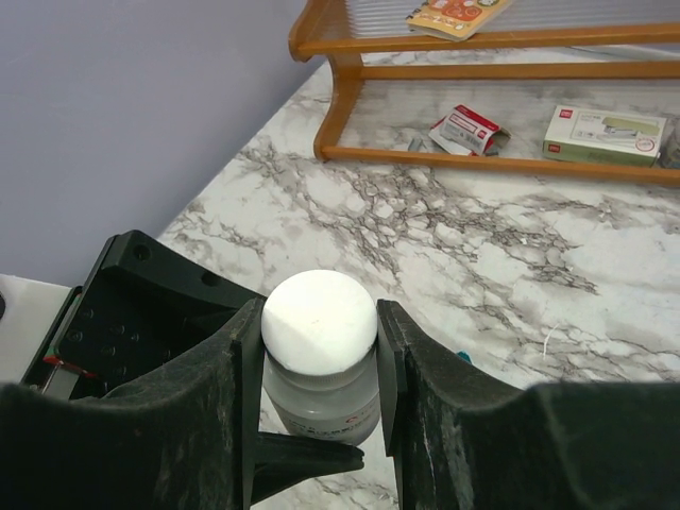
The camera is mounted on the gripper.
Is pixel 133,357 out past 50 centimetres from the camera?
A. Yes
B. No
B

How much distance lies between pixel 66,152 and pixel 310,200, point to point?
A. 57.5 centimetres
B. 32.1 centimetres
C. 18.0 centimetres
B

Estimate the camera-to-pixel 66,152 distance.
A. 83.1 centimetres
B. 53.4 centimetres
B

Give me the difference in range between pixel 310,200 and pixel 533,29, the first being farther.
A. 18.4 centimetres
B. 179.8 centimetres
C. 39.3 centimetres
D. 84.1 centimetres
A

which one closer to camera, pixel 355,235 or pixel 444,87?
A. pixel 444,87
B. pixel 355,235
B

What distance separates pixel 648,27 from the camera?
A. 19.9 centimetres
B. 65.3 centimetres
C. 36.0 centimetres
C

